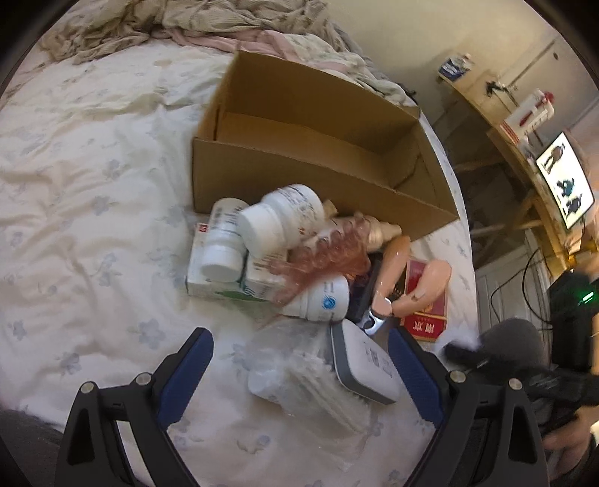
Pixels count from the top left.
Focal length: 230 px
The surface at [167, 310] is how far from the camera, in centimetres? 15.8 cm
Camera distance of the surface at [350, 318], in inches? 7.5 in
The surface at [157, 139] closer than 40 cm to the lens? Yes
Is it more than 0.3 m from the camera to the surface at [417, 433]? No
